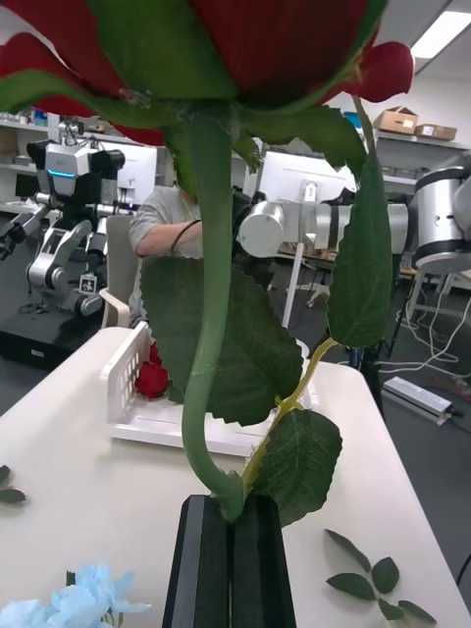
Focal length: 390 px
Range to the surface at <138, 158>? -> 2.91 meters
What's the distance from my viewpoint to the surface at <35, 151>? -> 2.14 meters
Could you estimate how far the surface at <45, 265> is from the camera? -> 2.05 meters
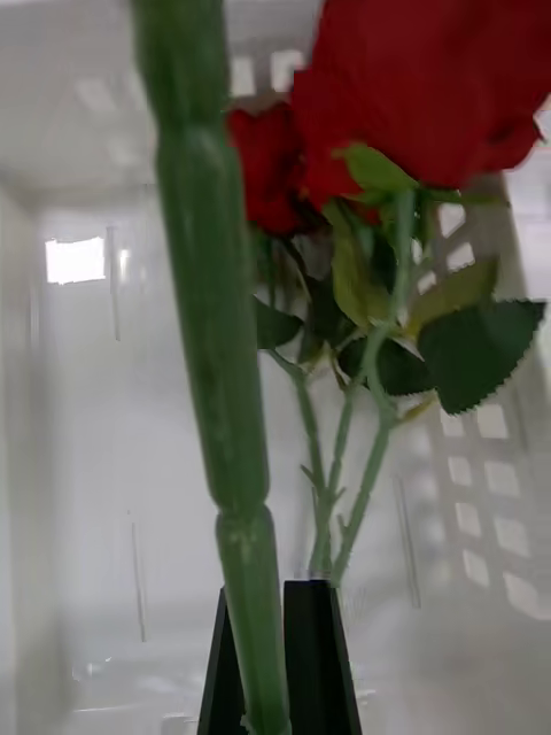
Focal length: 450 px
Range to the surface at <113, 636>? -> 0.26 meters
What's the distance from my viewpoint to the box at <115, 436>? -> 0.27 meters
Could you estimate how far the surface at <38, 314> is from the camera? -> 0.28 meters
